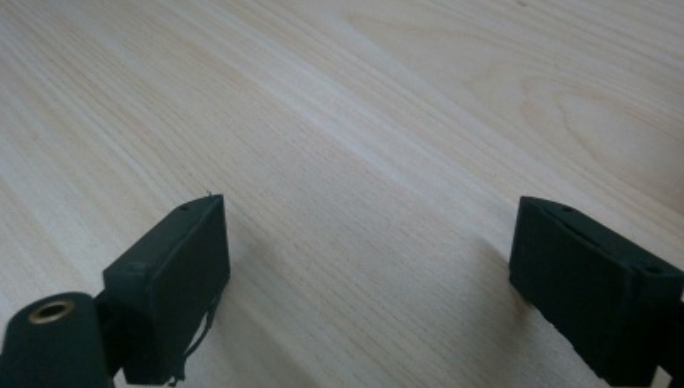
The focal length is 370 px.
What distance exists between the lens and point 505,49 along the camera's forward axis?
14.7cm

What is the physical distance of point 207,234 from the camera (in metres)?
0.076

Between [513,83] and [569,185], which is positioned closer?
[569,185]

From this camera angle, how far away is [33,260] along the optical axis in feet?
0.339

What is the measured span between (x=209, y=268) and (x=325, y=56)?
0.326 ft

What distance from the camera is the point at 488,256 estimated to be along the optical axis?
0.105 m

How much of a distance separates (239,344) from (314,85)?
0.298ft

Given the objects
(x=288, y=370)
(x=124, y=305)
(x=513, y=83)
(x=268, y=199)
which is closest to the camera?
(x=124, y=305)

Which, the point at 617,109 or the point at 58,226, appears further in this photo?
the point at 617,109

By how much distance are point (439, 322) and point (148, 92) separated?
0.126 meters

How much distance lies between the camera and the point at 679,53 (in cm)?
14.7

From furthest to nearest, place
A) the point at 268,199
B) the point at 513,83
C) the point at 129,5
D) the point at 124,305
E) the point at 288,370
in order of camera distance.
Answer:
the point at 129,5 > the point at 513,83 > the point at 268,199 > the point at 288,370 > the point at 124,305

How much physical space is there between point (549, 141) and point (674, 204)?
4.0cm

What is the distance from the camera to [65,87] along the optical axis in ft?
0.443

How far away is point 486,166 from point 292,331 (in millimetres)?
78

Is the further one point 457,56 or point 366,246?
point 457,56

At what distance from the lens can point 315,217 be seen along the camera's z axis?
110 millimetres

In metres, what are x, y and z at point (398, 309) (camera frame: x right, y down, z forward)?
(0.015, 0.030, 0.098)

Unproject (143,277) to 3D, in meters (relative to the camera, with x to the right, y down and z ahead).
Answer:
(-0.031, 0.013, 0.056)

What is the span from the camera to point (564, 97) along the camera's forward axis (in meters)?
0.135

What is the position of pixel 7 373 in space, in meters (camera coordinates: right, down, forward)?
(-0.040, 0.022, 0.044)

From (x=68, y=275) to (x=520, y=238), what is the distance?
0.119m

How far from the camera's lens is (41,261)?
0.103 metres
